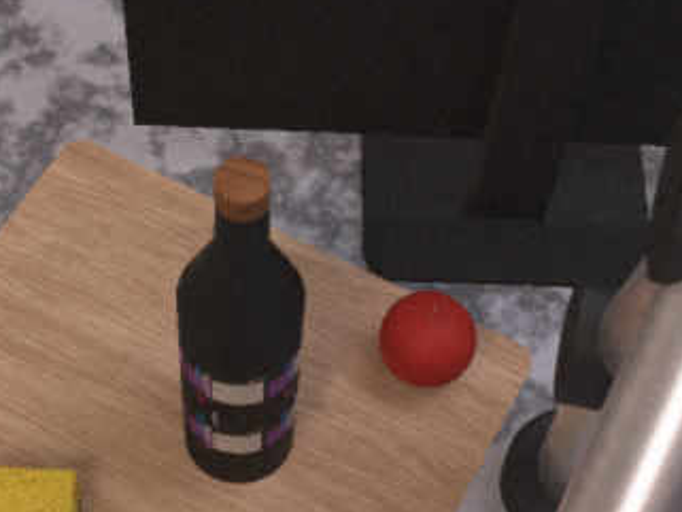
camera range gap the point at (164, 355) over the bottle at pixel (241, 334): 0.21 metres
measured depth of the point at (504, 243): 1.12 metres
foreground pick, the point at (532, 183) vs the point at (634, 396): the point at (634, 396)
